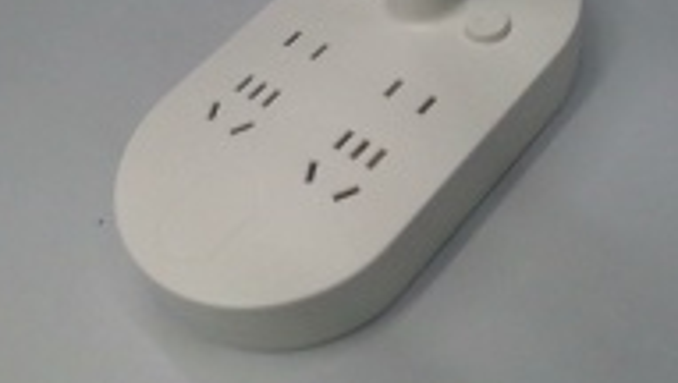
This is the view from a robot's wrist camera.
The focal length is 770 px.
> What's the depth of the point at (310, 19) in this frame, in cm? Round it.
26
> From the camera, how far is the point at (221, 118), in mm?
246
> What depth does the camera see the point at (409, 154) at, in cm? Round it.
22
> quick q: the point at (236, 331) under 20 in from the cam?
yes
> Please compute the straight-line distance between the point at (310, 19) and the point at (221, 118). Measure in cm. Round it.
5
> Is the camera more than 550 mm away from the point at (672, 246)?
no
